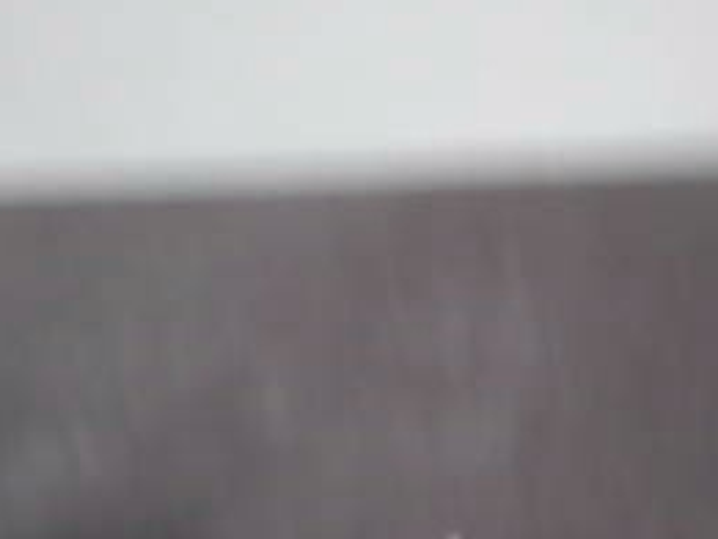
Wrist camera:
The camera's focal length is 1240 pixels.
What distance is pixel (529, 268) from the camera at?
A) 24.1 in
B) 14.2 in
A)
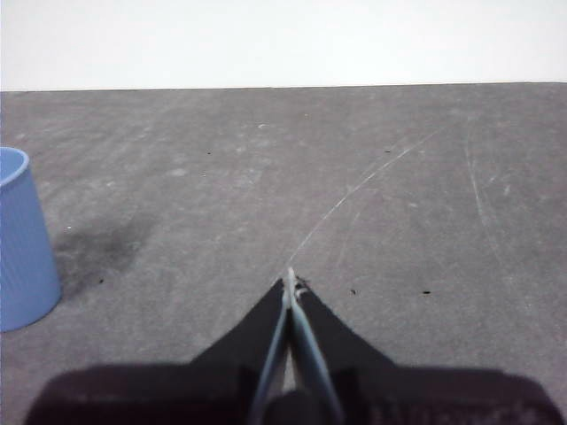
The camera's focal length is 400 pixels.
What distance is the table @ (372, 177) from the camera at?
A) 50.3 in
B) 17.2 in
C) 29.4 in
B)
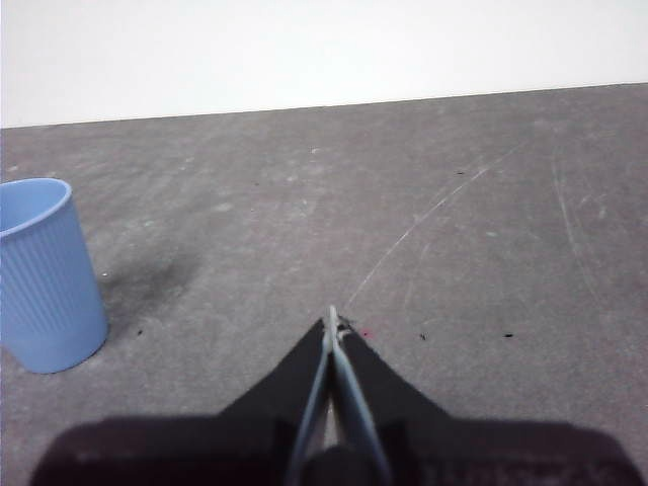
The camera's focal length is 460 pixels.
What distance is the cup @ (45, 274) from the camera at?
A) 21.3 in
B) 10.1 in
B)
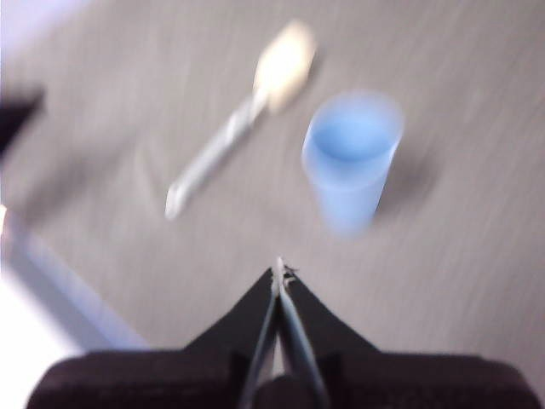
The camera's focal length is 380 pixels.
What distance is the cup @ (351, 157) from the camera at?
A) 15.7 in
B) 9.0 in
A)
